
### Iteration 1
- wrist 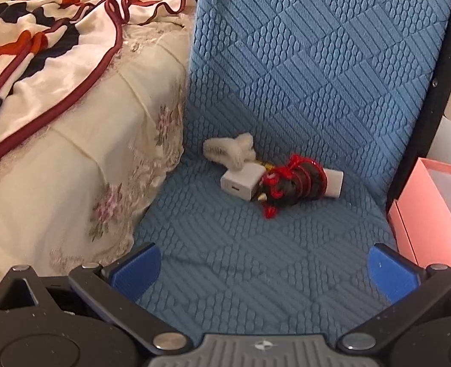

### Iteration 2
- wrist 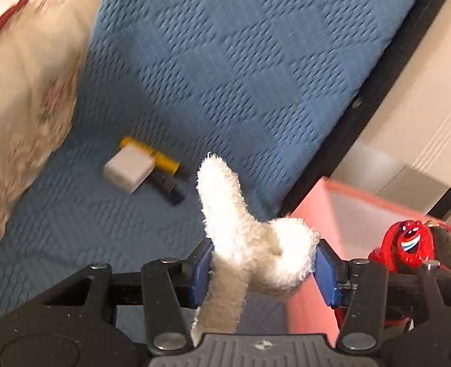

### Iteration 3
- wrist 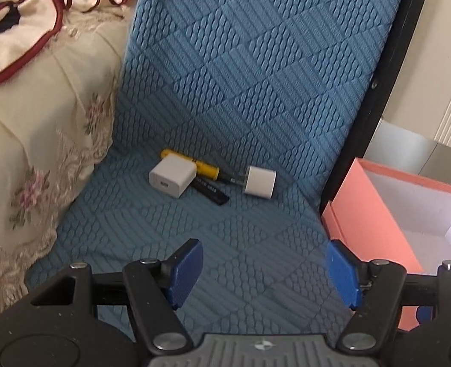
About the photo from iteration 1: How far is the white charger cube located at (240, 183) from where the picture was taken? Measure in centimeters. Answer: Around 48.9 centimeters

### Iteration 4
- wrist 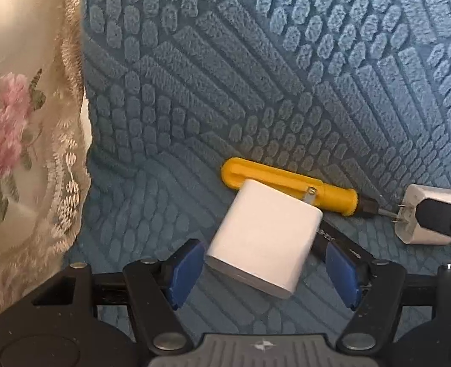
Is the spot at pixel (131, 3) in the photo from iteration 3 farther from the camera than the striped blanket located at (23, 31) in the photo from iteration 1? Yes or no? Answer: Yes
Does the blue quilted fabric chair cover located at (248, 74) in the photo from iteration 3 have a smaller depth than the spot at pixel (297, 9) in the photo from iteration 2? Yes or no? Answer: No
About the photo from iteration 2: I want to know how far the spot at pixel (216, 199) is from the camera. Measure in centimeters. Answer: Around 15.1 centimeters
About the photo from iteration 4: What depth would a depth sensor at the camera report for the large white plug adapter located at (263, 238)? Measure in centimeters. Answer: Around 16.7 centimeters
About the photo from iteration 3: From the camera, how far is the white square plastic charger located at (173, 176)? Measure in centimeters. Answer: Around 45.9 centimeters
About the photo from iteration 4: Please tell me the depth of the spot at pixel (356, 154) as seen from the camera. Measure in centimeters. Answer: Around 19.5 centimeters
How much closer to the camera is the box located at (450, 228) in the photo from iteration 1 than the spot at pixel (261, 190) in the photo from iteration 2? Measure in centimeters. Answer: 19.5 centimeters
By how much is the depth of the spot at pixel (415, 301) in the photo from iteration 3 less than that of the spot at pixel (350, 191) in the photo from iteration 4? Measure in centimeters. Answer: 13.5 centimeters
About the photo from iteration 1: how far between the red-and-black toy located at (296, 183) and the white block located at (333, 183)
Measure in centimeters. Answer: Around 7.6 centimeters
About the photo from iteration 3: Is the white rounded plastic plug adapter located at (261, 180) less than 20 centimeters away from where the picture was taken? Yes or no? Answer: No
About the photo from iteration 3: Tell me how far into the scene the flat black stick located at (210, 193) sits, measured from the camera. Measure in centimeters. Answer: Around 48.9 centimeters
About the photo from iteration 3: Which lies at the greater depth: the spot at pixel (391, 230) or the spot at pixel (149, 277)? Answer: The spot at pixel (391, 230)
